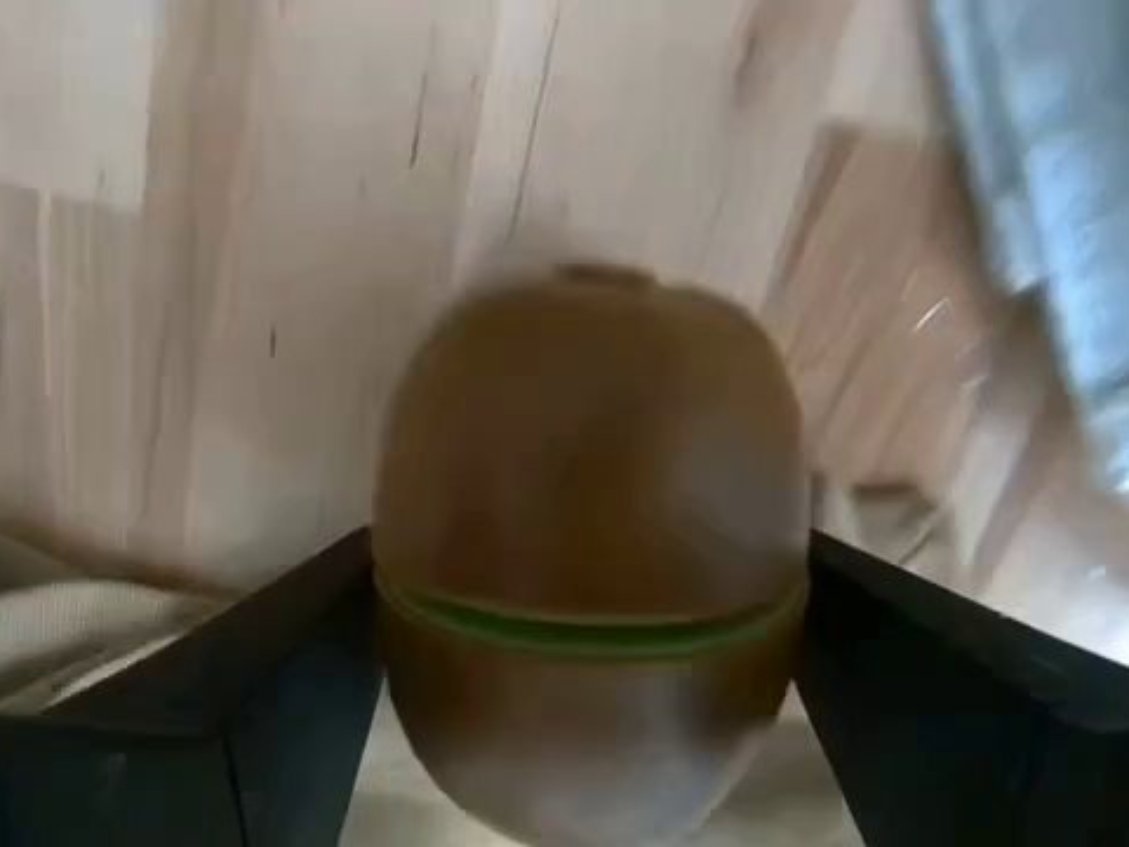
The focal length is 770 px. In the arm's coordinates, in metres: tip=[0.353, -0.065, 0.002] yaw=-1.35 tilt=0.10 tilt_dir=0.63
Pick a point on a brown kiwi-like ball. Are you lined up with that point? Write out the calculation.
Brown kiwi-like ball: pixel (589, 471)
Spot straight below the gripper: (592, 553)
Gap right in the image ≈ -0.003 m
Gap up in the image ≈ 0.023 m
Image right, in the arm's axes = (cos(yaw), sin(yaw)) = (cos(-1.35), sin(-1.35)) = (0.219, -0.976)
Image up, in the arm's axes = (-sin(yaw), cos(yaw)) = (0.976, 0.219)
Move = gap right × image right + gap up × image up = -0.003 × (0.219, -0.976) + 0.023 × (0.976, 0.219) = (0.022, 0.008) m
New position = tip + move = (0.353, -0.065) + (0.022, 0.008) = (0.375, -0.057) m
Distance to move = √(0.022² + 0.008²) = 0.023 m
Lined up (within 0.02 m)? 0.023 ≥ 0.02, so no
